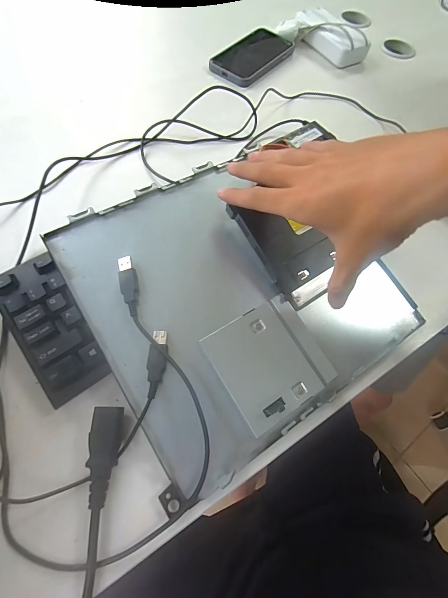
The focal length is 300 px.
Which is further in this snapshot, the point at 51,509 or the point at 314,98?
the point at 314,98

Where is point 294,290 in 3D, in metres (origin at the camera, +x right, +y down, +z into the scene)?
(0.069, -0.008, 0.287)

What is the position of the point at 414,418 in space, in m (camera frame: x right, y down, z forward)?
(0.635, 0.398, 0.983)

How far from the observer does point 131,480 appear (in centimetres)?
23.5

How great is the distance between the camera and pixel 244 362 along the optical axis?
0.258 m

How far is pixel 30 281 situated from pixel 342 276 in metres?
0.275

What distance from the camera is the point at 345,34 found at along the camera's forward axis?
0.497m

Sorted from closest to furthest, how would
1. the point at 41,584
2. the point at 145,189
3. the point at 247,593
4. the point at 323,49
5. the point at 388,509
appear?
the point at 41,584, the point at 145,189, the point at 247,593, the point at 388,509, the point at 323,49

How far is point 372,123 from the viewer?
1.502ft

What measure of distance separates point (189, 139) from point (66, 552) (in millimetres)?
457

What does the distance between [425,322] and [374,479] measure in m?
0.315

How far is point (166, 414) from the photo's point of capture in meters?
0.249

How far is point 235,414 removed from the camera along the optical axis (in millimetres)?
256

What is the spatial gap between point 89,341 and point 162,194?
6.61 inches

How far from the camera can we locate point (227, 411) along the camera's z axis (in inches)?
10.07

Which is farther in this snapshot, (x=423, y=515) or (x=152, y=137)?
(x=423, y=515)

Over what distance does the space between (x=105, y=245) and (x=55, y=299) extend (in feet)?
0.219

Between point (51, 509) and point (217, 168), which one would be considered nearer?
point (51, 509)

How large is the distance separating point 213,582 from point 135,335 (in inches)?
14.36

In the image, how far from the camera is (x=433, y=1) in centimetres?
68.9

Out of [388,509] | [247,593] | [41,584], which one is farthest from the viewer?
[388,509]

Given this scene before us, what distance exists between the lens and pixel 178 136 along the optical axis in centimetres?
41.0

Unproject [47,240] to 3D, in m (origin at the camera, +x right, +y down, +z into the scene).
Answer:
(-0.165, -0.055, 0.276)
